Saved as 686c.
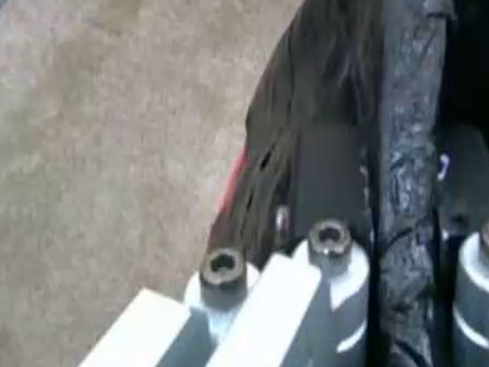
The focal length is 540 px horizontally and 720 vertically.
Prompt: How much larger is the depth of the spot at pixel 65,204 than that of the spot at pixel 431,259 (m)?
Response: 0.474 meters

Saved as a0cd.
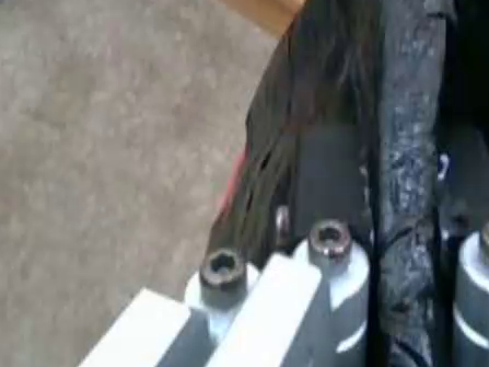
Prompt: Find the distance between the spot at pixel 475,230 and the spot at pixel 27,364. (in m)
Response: 0.459 meters

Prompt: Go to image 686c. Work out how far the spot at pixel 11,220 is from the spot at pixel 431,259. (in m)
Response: 0.510 meters

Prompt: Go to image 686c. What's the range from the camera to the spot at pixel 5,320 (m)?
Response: 0.497 meters

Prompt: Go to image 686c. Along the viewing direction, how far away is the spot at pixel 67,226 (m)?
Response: 0.551 meters

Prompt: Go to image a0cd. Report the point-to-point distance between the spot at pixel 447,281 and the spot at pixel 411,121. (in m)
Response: 0.022 meters

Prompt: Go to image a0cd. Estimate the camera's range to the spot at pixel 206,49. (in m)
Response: 0.723 meters

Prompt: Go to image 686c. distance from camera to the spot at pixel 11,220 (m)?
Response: 0.537 meters

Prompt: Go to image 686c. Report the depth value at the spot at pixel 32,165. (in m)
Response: 0.569 meters

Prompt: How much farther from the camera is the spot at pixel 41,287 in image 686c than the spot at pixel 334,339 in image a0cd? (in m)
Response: 0.433 meters

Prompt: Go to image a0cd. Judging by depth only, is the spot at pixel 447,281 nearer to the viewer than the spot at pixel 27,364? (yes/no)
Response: yes

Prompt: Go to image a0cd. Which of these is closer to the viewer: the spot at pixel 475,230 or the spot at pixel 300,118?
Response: the spot at pixel 475,230

